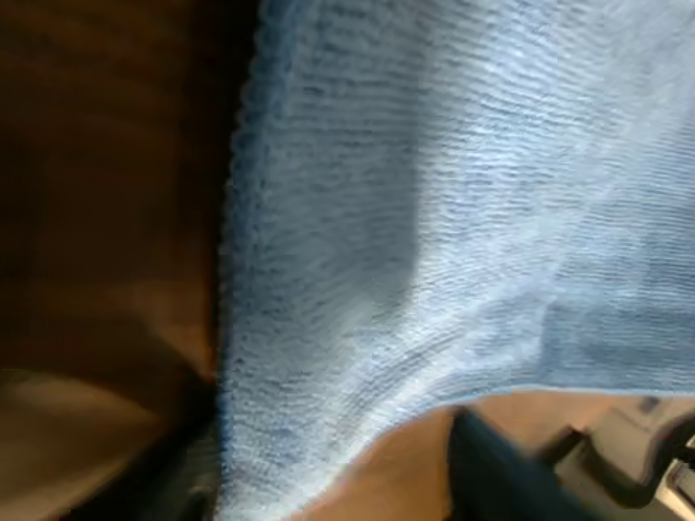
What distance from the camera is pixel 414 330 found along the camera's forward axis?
0.124 m

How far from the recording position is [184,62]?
2.22 inches

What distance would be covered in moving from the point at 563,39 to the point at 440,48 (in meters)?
0.039

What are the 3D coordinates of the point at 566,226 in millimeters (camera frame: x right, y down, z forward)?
(70, -11, 152)

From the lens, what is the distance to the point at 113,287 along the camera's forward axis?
0.064 meters

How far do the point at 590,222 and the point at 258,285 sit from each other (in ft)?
0.412

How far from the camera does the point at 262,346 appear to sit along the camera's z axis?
89mm

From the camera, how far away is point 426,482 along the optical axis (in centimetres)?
22.7

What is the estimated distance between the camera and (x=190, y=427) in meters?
0.080

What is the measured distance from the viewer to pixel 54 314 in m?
0.061

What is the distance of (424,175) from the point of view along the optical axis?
0.099m

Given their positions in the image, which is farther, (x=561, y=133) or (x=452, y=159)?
(x=561, y=133)

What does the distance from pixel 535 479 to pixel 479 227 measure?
69 mm

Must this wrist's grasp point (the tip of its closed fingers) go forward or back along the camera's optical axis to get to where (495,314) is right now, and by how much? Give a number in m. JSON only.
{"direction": "forward", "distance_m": 0.053}

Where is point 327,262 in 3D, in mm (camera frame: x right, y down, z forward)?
(-4, 0, 91)

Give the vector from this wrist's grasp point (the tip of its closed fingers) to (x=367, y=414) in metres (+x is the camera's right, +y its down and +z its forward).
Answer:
(0.010, 0.007, 0.030)

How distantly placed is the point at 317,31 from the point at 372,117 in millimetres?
20

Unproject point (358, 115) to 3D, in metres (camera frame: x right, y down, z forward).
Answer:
(0.002, -0.025, 0.080)

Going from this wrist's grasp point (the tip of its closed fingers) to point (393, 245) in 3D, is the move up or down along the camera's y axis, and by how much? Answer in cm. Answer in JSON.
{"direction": "up", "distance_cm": 3.7}

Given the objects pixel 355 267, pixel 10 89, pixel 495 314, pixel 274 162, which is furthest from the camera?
pixel 495 314

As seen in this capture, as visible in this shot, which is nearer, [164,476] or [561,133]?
[164,476]

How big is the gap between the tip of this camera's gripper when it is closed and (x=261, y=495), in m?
0.027

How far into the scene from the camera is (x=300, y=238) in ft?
0.274

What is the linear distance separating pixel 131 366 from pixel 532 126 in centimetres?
10.2

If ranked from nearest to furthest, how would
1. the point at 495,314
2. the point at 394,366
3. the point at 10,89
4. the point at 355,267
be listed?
the point at 10,89 < the point at 355,267 < the point at 394,366 < the point at 495,314

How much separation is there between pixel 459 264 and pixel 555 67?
0.166 feet

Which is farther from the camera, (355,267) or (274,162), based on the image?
(355,267)
